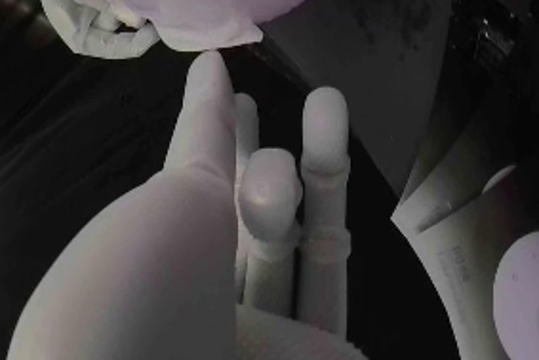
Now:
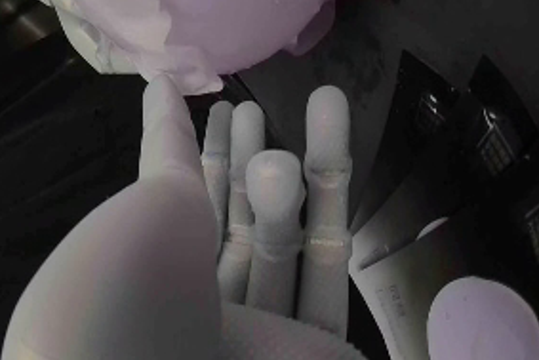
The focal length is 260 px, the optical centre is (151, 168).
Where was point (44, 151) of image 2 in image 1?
[77, 143]
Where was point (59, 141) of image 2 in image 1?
[91, 132]
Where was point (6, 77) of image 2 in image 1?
[32, 76]
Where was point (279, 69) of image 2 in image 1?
[314, 21]
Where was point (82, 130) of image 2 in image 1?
[113, 117]
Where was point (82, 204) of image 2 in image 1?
[119, 191]
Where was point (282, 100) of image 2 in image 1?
[320, 55]
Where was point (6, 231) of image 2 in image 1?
[45, 227]
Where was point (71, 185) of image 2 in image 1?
[106, 174]
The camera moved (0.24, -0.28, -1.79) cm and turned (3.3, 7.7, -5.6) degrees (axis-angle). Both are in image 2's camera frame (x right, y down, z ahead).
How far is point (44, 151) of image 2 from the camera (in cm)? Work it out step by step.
Same point in image 1: (77, 143)
Lens distortion: small
Corrected for the turn = (77, 143) rotated by (-3.3, -7.7, 5.6) degrees = (40, 148)
Shift in x = 40 - 44 = -4 px, too small to triangulate
Depth ~ 92.1 cm
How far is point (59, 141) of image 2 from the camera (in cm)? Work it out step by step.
Same point in image 1: (91, 132)
Lens distortion: too large to triangulate
Depth ~ 91.3 cm
